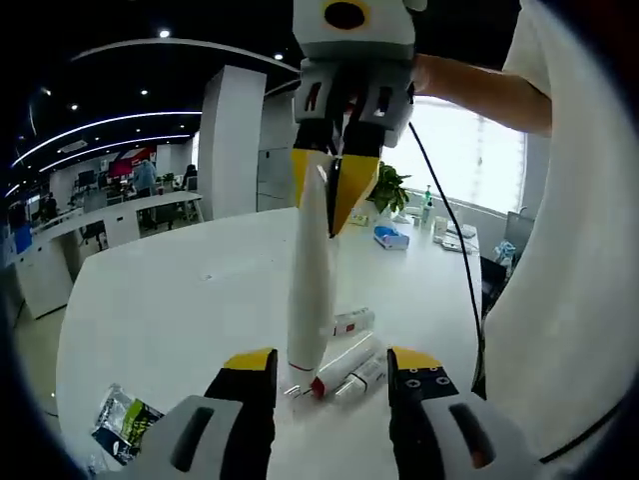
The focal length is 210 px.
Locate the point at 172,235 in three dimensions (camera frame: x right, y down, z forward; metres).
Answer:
(-0.674, -0.075, 0.726)

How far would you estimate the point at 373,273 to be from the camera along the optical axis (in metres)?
0.57

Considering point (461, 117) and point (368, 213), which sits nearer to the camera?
point (368, 213)

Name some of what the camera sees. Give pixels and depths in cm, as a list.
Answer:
- tall white tube [308, 290]: 12.5 cm
- potted plant [386, 188]: 96.7 cm
- white table [180, 290]: 39.5 cm

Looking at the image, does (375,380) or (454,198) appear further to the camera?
(454,198)

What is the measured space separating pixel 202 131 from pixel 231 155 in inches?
27.15

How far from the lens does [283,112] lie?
2.94 m

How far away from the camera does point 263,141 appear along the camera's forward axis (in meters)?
3.34

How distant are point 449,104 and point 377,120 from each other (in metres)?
2.58

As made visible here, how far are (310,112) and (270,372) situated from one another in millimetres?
150

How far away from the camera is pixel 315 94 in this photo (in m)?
0.12

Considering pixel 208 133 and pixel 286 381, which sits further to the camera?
pixel 208 133

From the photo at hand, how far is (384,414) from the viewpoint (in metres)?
0.20

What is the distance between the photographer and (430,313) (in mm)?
408

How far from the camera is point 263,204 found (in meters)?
3.55

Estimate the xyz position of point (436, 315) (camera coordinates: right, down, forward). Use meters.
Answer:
(0.234, 0.135, 0.400)

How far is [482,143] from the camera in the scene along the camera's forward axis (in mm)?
1592

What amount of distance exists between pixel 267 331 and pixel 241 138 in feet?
9.00
